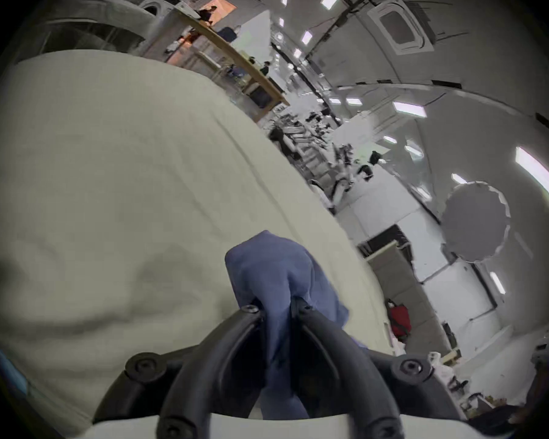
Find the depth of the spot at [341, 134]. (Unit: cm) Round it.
The camera is 518 centimetres from the spot at [341, 134].
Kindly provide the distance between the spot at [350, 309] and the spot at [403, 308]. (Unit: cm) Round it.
Roughly 90 centimetres.
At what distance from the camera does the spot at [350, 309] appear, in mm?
465 millimetres or so.
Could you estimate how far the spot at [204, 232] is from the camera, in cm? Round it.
The depth is 21 centimetres.
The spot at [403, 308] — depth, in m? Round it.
0.91 metres.
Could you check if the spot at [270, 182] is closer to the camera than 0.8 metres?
Yes
